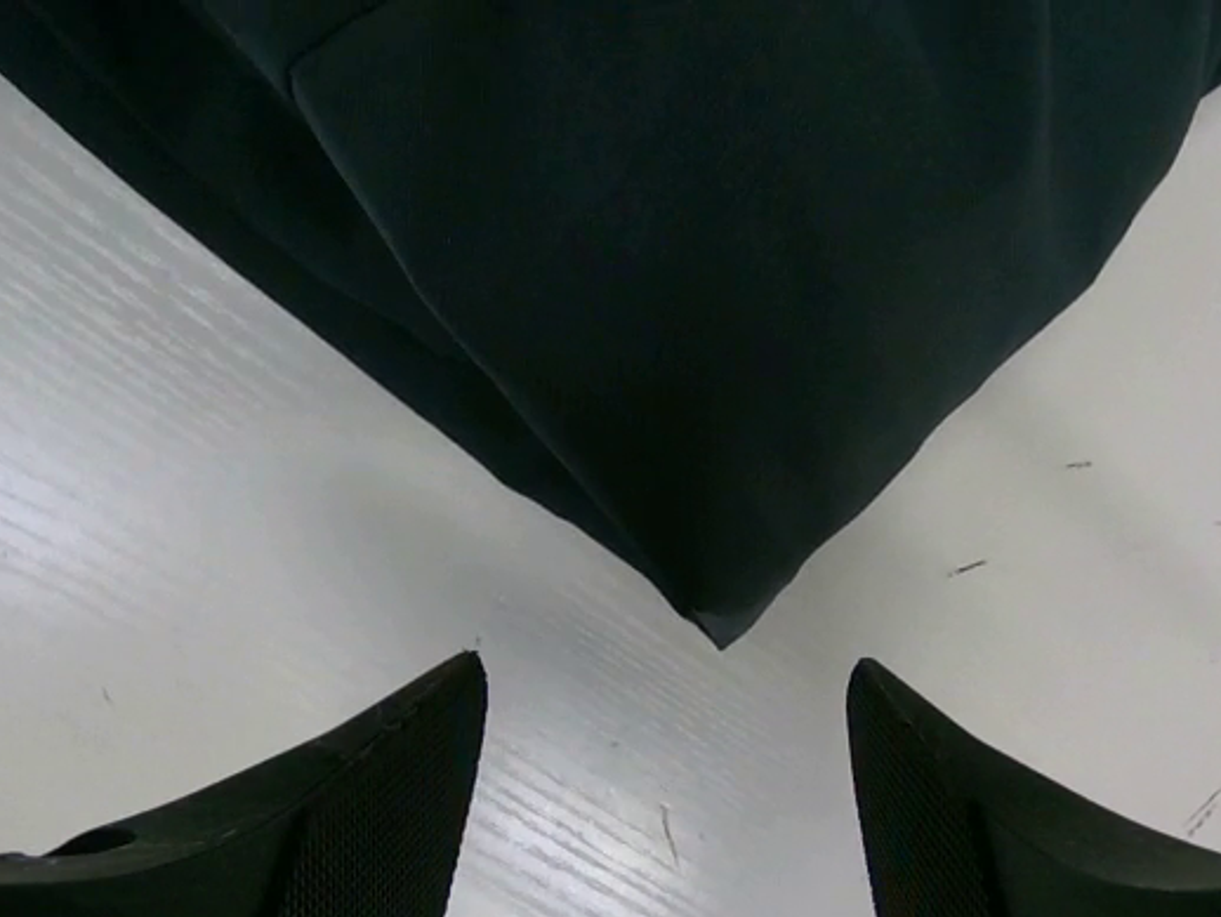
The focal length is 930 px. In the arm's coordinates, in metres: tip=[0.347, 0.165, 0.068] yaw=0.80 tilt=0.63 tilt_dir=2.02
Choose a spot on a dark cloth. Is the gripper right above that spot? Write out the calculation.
Dark cloth: pixel (691, 258)
Where the gripper would land: (611, 574)
Gap right in the image: about 0.007 m
Gap up in the image: about 0.064 m
Image right, in the arm's axes = (cos(yaw), sin(yaw)) = (cos(0.80), sin(0.80)) = (0.697, 0.717)
Image up, in the arm's axes = (-sin(yaw), cos(yaw)) = (-0.717, 0.697)
Move = gap right * image right + gap up * image up = 0.007 * (0.697, 0.717) + 0.064 * (-0.717, 0.697) = (-0.041, 0.050) m
Goal = tip + move = (0.347, 0.165) + (-0.041, 0.050) = (0.306, 0.215) m
Length of the move = sqrt((-0.041)^2 + 0.050^2) = 0.065 m
Lined up (within 0.02 m)? 0.065 >= 0.02, so no
